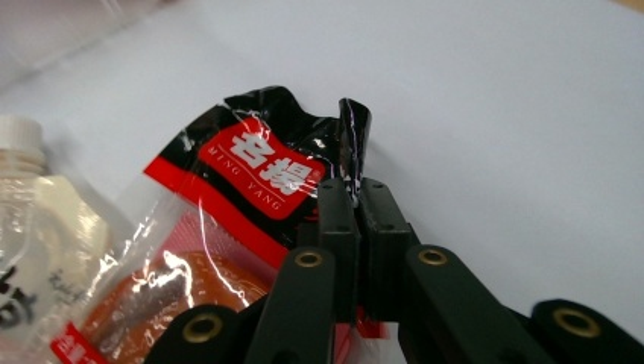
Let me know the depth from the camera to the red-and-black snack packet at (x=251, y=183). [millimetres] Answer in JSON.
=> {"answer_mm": 98}
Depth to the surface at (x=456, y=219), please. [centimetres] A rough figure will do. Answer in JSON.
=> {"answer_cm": 13}
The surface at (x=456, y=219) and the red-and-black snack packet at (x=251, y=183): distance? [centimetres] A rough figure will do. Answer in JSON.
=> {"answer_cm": 8}
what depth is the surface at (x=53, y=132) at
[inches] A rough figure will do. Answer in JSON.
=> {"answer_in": 6}
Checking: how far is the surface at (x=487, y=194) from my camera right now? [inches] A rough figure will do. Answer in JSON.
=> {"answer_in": 5}
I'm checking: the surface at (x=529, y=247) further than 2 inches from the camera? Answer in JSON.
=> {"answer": true}
